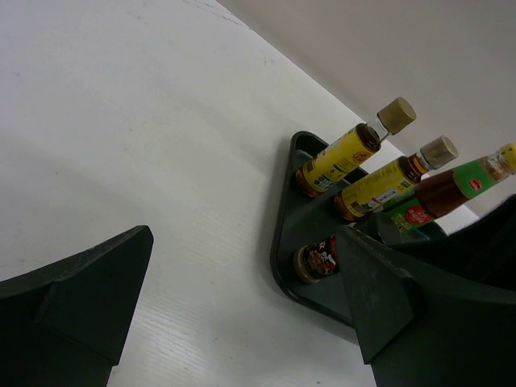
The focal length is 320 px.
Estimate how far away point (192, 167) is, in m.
0.32
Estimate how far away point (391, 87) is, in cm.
58.5
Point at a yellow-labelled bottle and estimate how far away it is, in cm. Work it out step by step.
Location: (360, 143)
Edges: (301, 188), (410, 106)
Apparent size = √((410 − 301)² + (188 − 106)²) = 136 px
Actual size ≈ 15.0 cm
Depth = focal length × actual size / apparent size = 320 × 15.0 / 136 = 35.3 cm
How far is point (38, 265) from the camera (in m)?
0.21
